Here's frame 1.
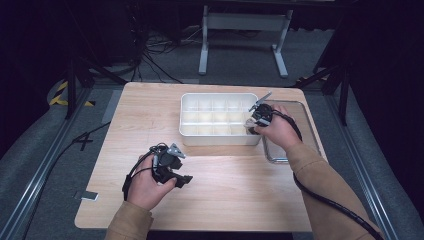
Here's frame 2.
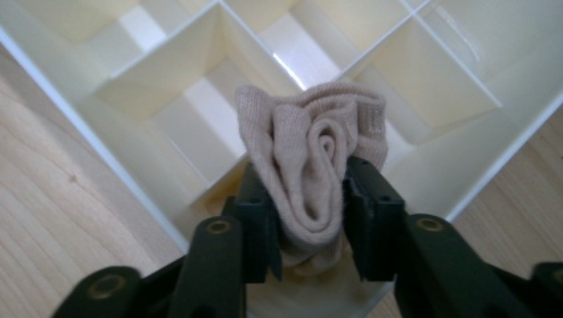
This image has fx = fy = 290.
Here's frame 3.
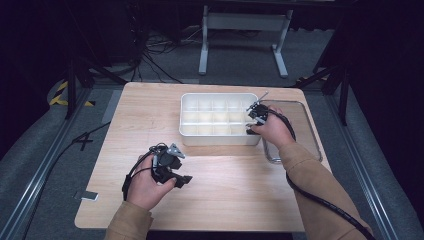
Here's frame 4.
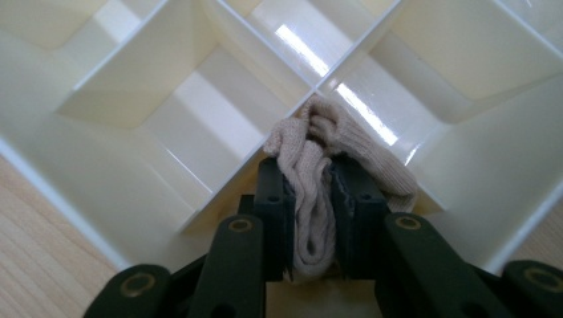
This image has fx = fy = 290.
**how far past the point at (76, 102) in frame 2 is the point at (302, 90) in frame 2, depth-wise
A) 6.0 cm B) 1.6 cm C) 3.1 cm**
C) 3.1 cm

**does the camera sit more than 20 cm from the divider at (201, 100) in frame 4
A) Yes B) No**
B) No

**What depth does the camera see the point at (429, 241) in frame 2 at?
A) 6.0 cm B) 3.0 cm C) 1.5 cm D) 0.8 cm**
A) 6.0 cm

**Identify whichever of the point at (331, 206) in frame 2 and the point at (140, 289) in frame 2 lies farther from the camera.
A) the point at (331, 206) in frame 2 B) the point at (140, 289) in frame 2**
A) the point at (331, 206) in frame 2

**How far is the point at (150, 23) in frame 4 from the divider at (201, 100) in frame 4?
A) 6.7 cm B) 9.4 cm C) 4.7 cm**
C) 4.7 cm

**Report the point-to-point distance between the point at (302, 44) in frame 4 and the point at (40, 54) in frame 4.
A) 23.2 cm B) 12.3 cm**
B) 12.3 cm

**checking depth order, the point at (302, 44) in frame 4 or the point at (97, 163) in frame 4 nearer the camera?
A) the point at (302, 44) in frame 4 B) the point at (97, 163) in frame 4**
B) the point at (97, 163) in frame 4

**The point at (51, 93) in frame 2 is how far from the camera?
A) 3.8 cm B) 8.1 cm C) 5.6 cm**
B) 8.1 cm

